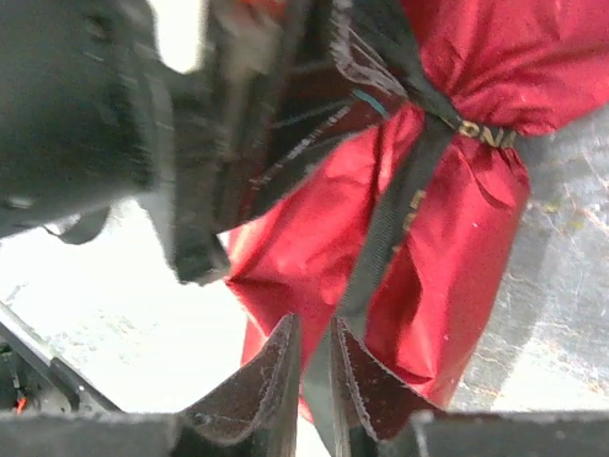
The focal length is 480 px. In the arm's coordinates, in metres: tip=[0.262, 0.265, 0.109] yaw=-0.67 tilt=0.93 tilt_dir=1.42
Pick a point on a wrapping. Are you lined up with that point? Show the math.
Wrapping: at (529, 46)
Going straight down, the gripper lands at: (427, 288)
Offset right in the image: about 0.051 m
Offset up in the image: about 0.089 m
Image right, in the arm's axes = (cos(yaw), sin(yaw)) = (cos(-0.67), sin(-0.67)) = (0.784, -0.621)
Image up, in the arm's axes = (-sin(yaw), cos(yaw)) = (0.621, 0.784)
Move = offset right * image right + offset up * image up = 0.051 * (0.784, -0.621) + 0.089 * (0.621, 0.784) = (0.095, 0.038) m
Goal = tip + move = (0.262, 0.265) + (0.095, 0.038) = (0.357, 0.303) m
Distance to move = sqrt(0.095^2 + 0.038^2) = 0.102 m
Lined up (within 0.02 m)? 0.102 >= 0.02, so no
